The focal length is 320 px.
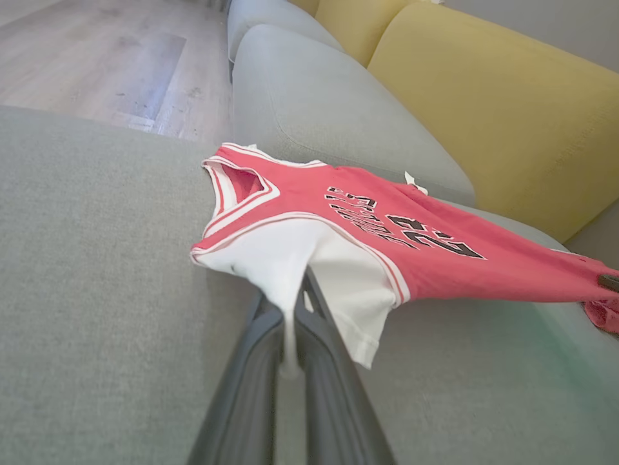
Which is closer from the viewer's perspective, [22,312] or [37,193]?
[22,312]

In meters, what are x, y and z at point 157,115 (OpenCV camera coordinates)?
(-0.571, -0.440, 1.152)

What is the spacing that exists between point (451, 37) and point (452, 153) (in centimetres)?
44.8

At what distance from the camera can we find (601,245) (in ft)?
2.867

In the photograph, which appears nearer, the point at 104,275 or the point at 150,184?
the point at 104,275

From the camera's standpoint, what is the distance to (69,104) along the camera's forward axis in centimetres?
98.6

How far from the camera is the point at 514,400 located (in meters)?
0.277

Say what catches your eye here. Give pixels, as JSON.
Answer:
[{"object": "white sleeve", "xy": [287, 272]}, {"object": "garment", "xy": [390, 239]}]

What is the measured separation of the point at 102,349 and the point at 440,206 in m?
0.408

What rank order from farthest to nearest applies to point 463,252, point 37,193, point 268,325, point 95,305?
point 463,252
point 37,193
point 95,305
point 268,325

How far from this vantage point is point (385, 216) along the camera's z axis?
0.367 m

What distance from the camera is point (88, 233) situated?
0.748ft

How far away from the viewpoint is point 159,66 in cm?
148.8

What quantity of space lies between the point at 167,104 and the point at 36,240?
1220 mm

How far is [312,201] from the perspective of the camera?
319 mm

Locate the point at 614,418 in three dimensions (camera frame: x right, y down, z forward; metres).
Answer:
(0.315, 0.191, 0.319)

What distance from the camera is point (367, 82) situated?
3.700 feet

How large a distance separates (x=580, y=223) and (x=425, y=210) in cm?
71.2
